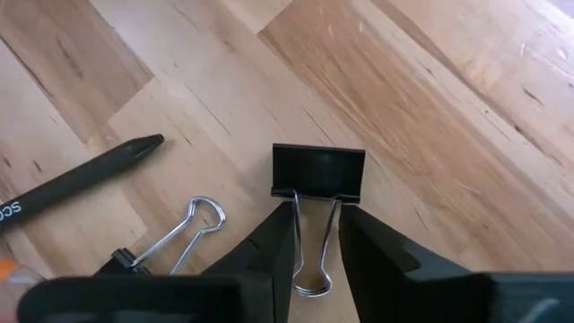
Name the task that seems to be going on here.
Picking up a binder clip

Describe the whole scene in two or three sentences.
A wooden surface with planks in lighter and darker brown tones fills the view. A black binder clip with silver wire handles lies between two dark gripper fingers, and a second clip is partly hidden to its left. A black pen lies at the left, and part of an orange object shows at the lower left edge.

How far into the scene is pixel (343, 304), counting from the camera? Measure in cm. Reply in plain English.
In camera coordinates, pixel (343, 304) has a depth of 11 cm.

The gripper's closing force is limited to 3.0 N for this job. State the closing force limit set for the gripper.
3.0 N

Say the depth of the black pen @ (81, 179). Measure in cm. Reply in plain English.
In camera coordinates, the black pen @ (81, 179) has a depth of 12 cm.

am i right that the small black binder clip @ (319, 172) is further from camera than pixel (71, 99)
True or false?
False.

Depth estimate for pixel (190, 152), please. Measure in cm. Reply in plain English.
Pixel (190, 152) has a depth from the camera of 12 cm.

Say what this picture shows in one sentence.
A black gripper is positioned around the silver handles of a black binder clip on a wooden surface, with another clip and a black pen nearby.

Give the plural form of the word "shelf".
Shelves

